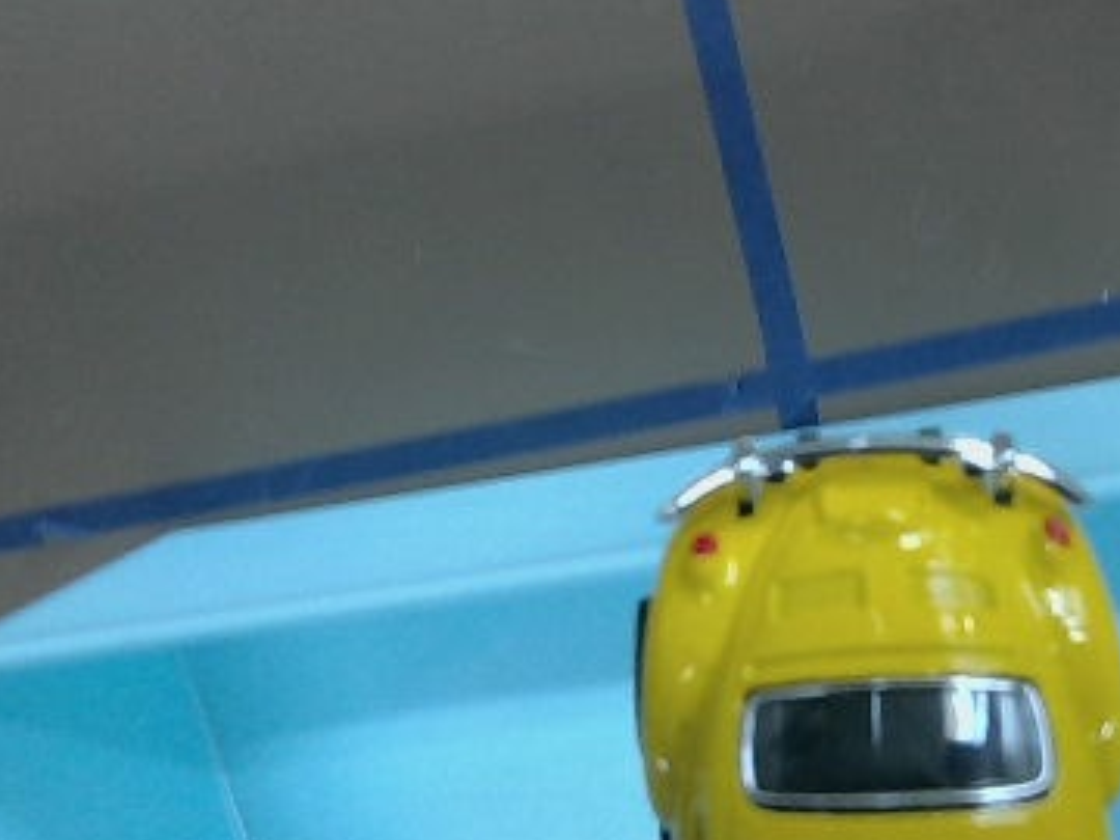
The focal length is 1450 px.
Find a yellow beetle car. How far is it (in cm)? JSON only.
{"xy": [885, 710], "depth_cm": 12.5}
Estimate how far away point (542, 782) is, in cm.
39.5
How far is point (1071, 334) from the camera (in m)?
0.350
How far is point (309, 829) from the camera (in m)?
0.404
